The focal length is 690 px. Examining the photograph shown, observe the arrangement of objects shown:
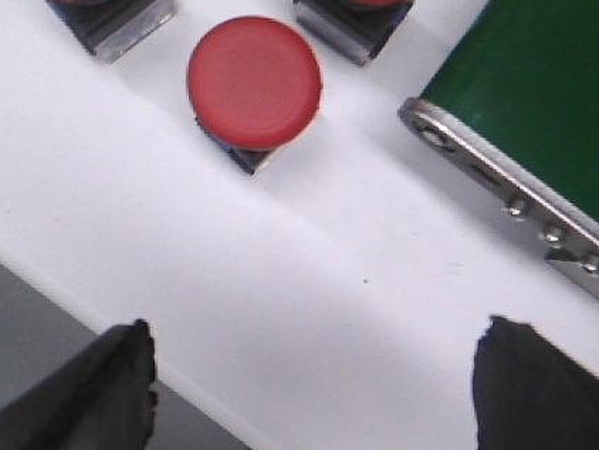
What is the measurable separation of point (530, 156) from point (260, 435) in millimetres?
145

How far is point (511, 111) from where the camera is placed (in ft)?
0.669

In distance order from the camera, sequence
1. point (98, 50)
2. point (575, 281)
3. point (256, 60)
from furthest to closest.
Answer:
1. point (575, 281)
2. point (98, 50)
3. point (256, 60)

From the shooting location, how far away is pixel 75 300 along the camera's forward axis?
0.267 meters

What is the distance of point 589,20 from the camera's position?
206 millimetres

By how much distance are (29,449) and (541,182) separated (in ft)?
0.542

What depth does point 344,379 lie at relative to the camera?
271 millimetres

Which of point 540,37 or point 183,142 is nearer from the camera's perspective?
point 540,37

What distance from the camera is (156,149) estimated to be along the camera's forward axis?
0.884 feet

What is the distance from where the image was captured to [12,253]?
0.266m

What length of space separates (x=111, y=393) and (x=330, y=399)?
0.181m

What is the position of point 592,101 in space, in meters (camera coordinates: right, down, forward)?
(0.087, -0.037, 0.205)

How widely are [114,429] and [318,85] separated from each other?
124 mm

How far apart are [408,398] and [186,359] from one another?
8.7 cm

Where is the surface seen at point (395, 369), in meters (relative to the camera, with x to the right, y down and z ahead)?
(0.037, 0.056, 0.272)

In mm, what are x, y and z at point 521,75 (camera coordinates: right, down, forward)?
(66, -44, 205)

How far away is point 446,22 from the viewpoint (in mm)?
274

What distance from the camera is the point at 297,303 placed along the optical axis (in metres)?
0.271

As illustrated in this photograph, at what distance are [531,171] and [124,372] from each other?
5.57 inches

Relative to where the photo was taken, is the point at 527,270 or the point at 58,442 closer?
the point at 58,442

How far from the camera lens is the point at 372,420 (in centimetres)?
27.1

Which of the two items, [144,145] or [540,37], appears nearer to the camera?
[540,37]

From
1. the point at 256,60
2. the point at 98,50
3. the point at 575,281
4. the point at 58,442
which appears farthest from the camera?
the point at 575,281
